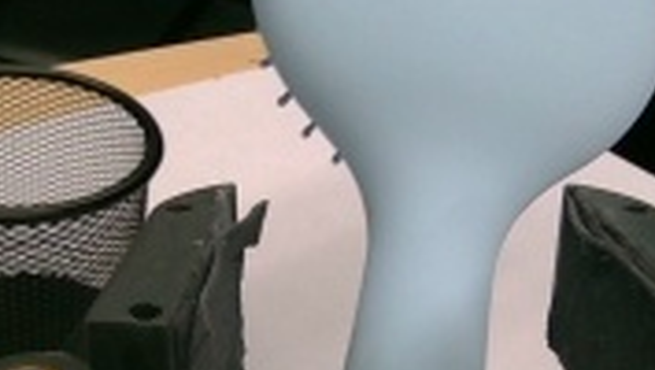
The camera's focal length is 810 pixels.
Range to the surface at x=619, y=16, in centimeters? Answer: 12.1 cm, roughly.
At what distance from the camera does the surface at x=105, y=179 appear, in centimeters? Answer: Around 29.2 cm.
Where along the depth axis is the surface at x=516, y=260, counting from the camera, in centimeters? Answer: The camera is 42.2 cm from the surface at x=516, y=260.
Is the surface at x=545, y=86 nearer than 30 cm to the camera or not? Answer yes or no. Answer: yes
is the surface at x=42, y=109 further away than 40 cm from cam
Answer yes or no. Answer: no
